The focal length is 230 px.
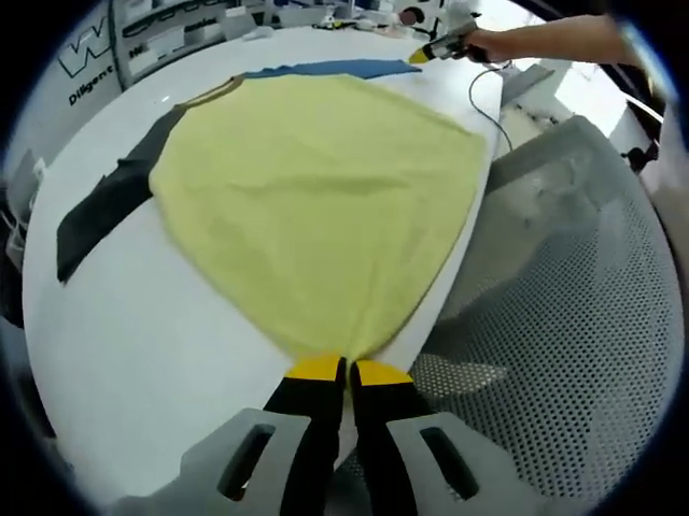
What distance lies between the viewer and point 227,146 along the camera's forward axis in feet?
0.629

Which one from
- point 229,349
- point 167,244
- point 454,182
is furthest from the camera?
point 454,182

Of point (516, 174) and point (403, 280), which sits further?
point (516, 174)

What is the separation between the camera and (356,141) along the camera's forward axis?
21.5 cm

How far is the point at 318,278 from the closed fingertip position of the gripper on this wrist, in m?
0.045

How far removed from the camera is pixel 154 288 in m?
0.122

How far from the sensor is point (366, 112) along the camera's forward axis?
0.251 metres

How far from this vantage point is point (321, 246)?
15.4 centimetres

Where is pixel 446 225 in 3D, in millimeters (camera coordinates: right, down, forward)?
(83, -27, 181)

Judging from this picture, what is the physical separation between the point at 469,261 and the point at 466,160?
14.1cm

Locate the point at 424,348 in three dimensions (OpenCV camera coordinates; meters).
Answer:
(0.052, 0.064, 0.144)

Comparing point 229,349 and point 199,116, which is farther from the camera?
point 199,116

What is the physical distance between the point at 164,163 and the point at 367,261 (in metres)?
0.242

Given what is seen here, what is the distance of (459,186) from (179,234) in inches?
10.24

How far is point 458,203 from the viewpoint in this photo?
196mm

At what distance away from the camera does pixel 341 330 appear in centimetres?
13.2

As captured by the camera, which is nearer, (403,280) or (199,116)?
(403,280)

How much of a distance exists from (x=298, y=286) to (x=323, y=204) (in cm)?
6.7

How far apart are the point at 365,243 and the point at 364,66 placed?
45.3 cm

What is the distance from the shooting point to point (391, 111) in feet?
0.862

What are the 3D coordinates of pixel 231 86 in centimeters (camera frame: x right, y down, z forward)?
(-19.6, -28.6, 26.5)

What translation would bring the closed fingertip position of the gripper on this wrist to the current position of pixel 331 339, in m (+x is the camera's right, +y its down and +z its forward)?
(-0.008, -0.002, 0.005)

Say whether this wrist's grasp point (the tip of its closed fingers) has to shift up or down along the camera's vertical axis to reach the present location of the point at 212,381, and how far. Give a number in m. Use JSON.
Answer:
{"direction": "down", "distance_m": 0.024}

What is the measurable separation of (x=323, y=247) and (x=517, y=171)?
0.261 metres

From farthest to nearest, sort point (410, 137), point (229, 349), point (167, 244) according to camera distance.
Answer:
point (410, 137) → point (167, 244) → point (229, 349)

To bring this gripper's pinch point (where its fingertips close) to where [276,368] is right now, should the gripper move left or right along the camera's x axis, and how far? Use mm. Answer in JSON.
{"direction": "left", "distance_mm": 39}

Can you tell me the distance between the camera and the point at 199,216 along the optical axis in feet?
0.497
